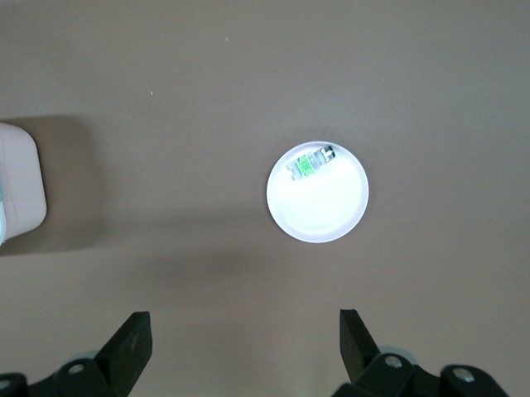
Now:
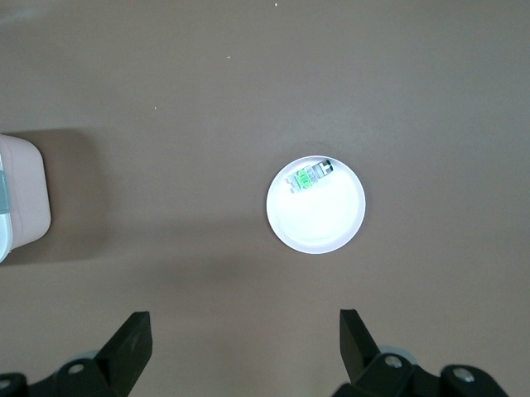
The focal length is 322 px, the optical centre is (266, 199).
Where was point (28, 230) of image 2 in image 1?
[23, 219]
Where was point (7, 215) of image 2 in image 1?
[1, 203]
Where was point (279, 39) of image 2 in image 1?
[279, 20]
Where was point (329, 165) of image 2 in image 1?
[331, 151]
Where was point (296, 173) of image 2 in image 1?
[298, 159]
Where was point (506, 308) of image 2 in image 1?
[512, 298]
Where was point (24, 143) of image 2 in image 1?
[17, 130]
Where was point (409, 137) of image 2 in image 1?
[414, 122]
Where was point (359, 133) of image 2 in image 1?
[363, 118]
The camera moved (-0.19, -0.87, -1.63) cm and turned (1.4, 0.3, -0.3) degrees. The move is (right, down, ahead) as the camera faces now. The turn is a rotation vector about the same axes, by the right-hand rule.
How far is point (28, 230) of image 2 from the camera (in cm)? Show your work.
In image 1: (23, 219)
Lens distortion: small
Without the rotation = (23, 219) rotated by (-1.4, -0.3, 0.3) degrees = (20, 226)
Shift in x = 20 - 28 = -8 px, too small to triangulate
Depth by eye ~ 55.6 cm
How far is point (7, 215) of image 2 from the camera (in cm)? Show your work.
In image 1: (1, 203)
Lens distortion: small
Without the rotation = (1, 203) rotated by (-1.4, -0.3, 0.3) degrees = (-2, 210)
Shift in x = -2 - 7 = -9 px, too small to triangulate
Depth by eye ~ 48.3 cm
